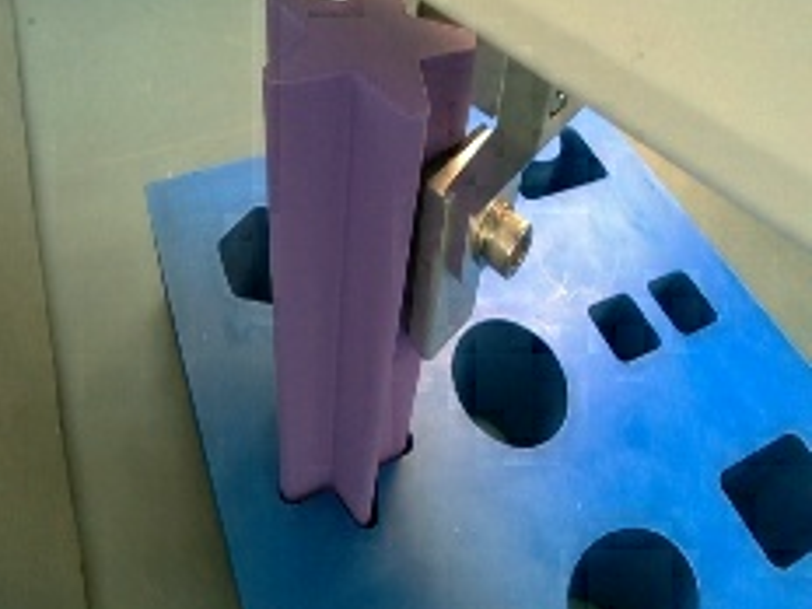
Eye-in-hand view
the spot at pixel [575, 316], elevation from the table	5 cm.
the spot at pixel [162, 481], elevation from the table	0 cm.
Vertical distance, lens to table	20 cm.
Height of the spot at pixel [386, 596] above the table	5 cm.
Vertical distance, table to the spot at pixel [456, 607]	5 cm.
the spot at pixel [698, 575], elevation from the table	5 cm.
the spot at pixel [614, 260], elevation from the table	5 cm.
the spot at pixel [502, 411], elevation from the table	2 cm.
